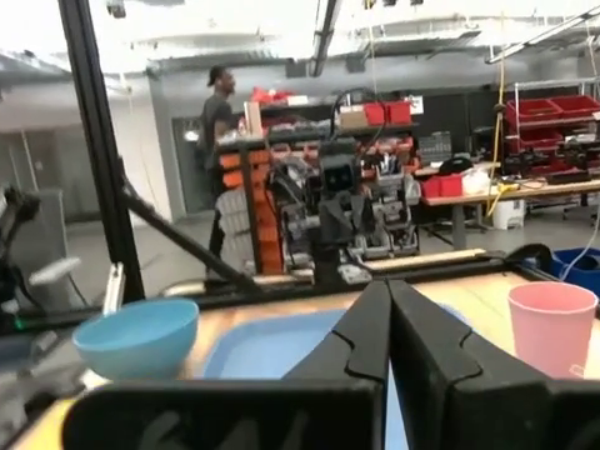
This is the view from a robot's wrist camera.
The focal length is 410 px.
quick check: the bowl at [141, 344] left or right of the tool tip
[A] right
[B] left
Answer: B
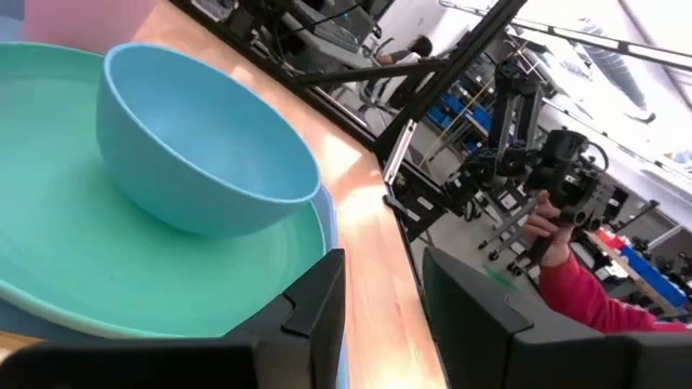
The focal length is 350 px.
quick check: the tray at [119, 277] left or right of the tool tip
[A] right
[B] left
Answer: B
